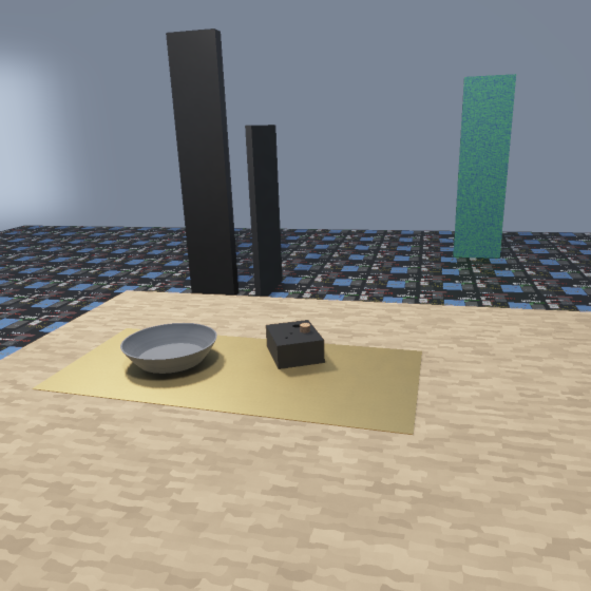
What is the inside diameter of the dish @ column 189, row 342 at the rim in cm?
13.8

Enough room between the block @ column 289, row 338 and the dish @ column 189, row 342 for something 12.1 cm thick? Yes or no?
no

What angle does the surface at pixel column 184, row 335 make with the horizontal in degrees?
53

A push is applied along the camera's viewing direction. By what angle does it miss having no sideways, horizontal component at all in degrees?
72

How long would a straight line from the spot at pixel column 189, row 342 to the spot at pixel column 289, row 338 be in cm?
18.1

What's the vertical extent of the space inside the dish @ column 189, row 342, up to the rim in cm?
2.7

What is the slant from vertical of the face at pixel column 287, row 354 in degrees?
0

